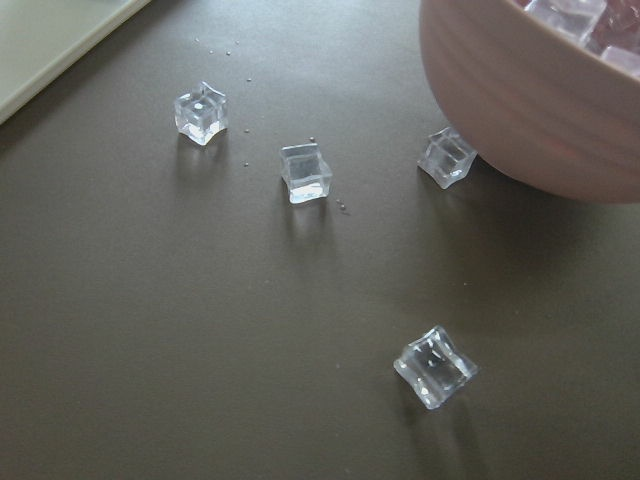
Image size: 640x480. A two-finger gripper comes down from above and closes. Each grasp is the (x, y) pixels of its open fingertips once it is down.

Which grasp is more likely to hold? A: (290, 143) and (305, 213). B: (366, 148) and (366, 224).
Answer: A

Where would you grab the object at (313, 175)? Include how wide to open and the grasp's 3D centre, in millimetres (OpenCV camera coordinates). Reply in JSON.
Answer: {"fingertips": [[262, 184], [344, 166]], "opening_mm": 47, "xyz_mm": [-8, -36, 248]}

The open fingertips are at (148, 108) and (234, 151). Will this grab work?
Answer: Yes

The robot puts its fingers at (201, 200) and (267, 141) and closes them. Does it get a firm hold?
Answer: No

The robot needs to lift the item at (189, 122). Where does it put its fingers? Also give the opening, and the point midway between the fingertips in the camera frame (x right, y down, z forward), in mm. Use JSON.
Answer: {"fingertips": [[171, 102], [235, 134]], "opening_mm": 44, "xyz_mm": [-66, -70, 263]}

